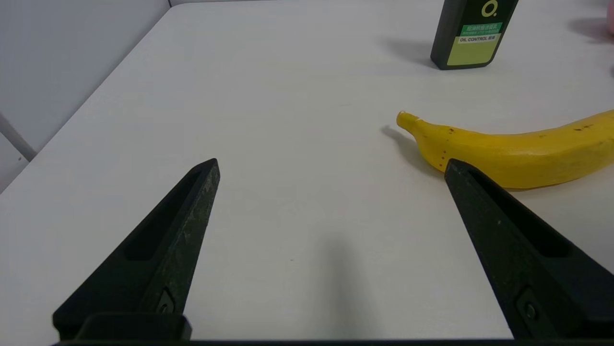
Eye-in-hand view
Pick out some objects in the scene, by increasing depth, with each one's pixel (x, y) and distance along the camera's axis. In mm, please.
1. yellow banana: [577, 149], 208 mm
2. black green box: [469, 33], 321 mm

